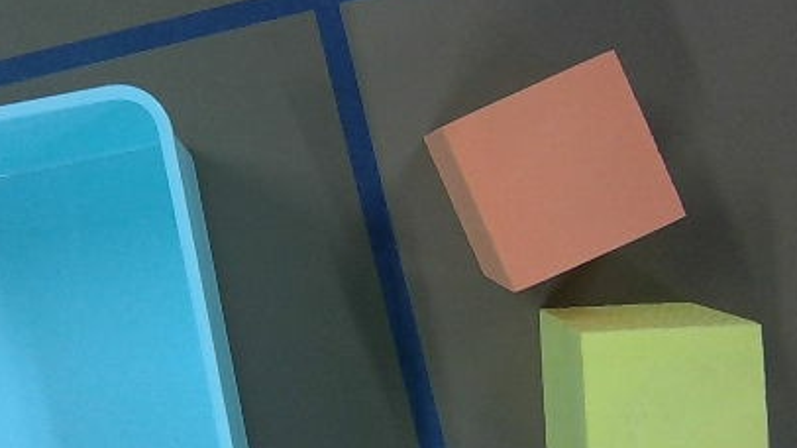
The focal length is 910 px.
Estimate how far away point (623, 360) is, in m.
0.306
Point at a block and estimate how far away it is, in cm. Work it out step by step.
Pixel: (554, 173)
Endpoints: (518, 93), (592, 258)
Apparent size = sqrt((592 - 518)^2 + (258 - 93)^2) = 181 px
True size ≈ 6.1 cm
Depth = focal length * true size / apparent size = 910 * 6.1 / 181 = 30.7 cm
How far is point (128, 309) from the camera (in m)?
0.368
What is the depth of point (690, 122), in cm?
36.4
